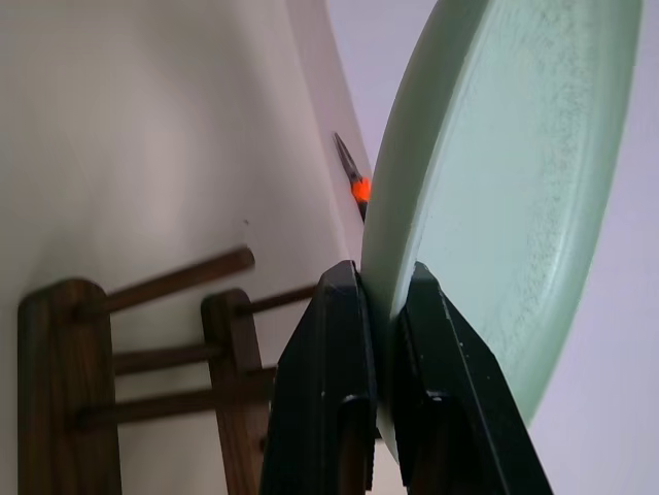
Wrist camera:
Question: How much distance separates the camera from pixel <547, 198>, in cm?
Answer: 18.4

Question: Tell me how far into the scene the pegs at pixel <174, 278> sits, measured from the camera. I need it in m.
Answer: 0.129

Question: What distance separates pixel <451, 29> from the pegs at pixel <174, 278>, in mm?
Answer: 104

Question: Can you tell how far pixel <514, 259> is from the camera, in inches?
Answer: 6.9

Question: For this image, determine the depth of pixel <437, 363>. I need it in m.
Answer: 0.063

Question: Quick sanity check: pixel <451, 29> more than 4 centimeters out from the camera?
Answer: Yes.

